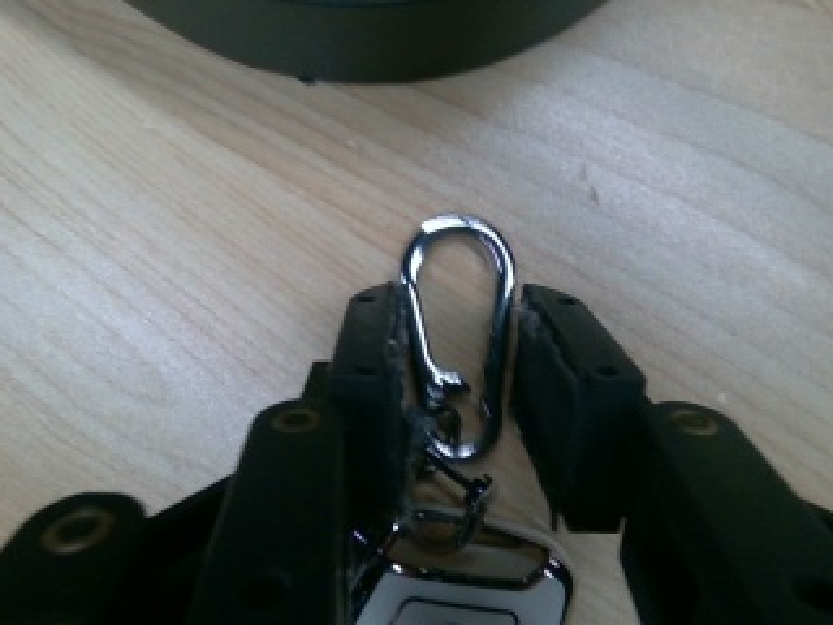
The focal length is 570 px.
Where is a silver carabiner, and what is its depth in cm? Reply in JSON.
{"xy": [443, 384], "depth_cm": 9.6}
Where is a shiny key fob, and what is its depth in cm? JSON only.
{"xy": [495, 582], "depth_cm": 8.9}
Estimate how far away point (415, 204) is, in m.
0.11
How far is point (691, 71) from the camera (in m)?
0.11
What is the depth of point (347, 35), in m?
0.09
